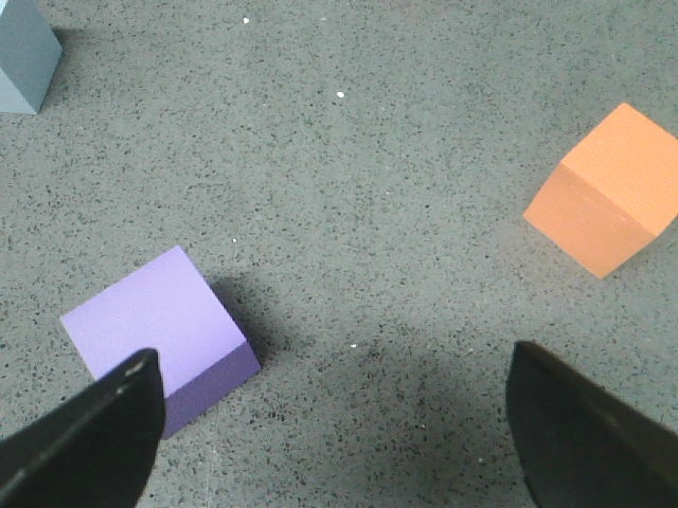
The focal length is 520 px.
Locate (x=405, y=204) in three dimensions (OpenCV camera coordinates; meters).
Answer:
(0.044, -0.024, 0.332)

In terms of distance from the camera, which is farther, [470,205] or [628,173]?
[470,205]

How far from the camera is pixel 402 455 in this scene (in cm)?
26.9

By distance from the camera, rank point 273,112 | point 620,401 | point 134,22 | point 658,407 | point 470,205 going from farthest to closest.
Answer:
point 134,22
point 273,112
point 470,205
point 658,407
point 620,401

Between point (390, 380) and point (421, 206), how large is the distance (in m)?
0.111

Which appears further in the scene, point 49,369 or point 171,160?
point 171,160

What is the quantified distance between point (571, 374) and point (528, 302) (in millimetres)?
219

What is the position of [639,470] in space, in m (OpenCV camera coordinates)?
(0.041, 0.031, 0.071)

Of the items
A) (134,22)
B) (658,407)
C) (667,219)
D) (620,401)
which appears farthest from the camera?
(134,22)

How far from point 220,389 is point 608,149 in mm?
239

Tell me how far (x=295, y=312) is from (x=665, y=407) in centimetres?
20.7

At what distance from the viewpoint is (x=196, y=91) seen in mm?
366

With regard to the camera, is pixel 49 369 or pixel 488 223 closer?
pixel 49 369

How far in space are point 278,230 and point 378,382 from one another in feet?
0.358

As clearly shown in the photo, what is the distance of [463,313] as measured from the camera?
302 millimetres

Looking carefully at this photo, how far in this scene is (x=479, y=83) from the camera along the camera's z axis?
0.377 m

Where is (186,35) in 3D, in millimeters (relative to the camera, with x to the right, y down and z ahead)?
(-110, -152, 388)

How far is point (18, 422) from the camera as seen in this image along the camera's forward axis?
0.271 meters

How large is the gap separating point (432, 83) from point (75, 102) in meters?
0.248

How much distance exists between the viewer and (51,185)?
331mm

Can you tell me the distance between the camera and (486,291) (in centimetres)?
30.8

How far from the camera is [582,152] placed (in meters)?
0.279

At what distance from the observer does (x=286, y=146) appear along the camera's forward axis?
0.348m
